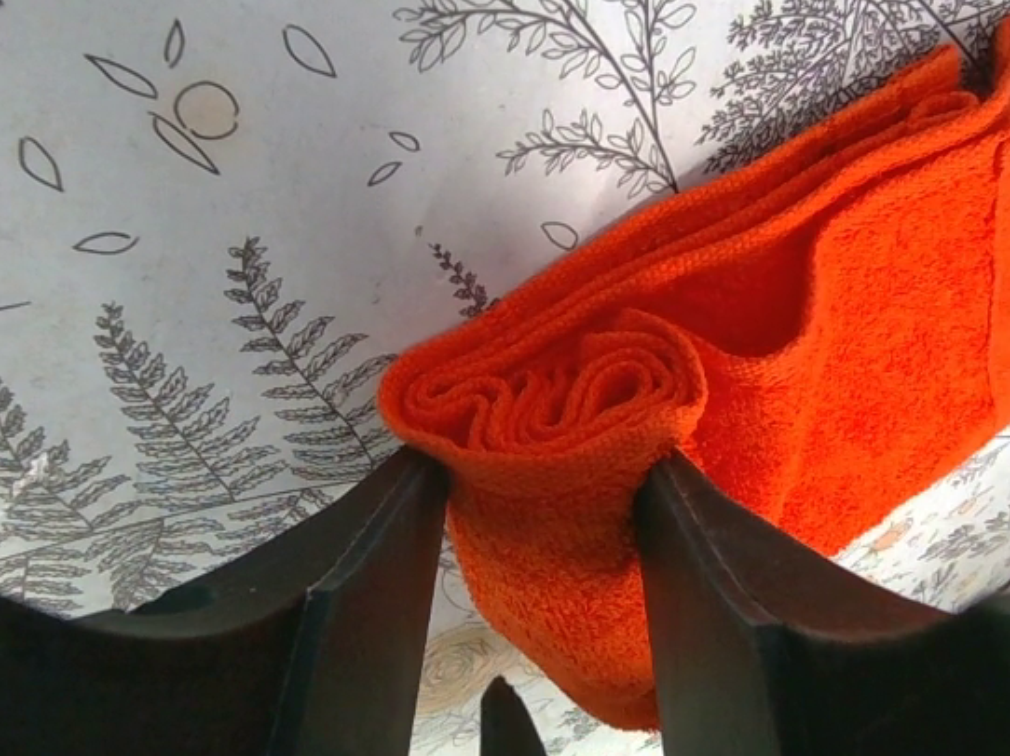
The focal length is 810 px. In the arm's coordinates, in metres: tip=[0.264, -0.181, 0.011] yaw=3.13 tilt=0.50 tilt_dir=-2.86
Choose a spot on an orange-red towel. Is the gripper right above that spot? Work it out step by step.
Orange-red towel: pixel (787, 330)
Spot straight below the gripper: (537, 448)
Offset right in the picture ~ 0.047 m
Offset up in the picture ~ 0.019 m
Picture right, in the arm's axes = (cos(yaw), sin(yaw)) = (cos(3.13), sin(3.13)) = (-1.000, 0.012)
Picture up, in the arm's axes = (-sin(yaw), cos(yaw)) = (-0.012, -1.000)
Move = offset right * picture right + offset up * picture up = 0.047 * (-1.000, 0.012) + 0.019 * (-0.012, -1.000) = (-0.047, -0.018) m
Goal = tip + move = (0.264, -0.181) + (-0.047, -0.018) = (0.217, -0.199) m
Length of the move = sqrt((-0.047)**2 + (-0.018)**2) = 0.050 m
Lined up (within 0.02 m)? 0.050 >= 0.02, so no
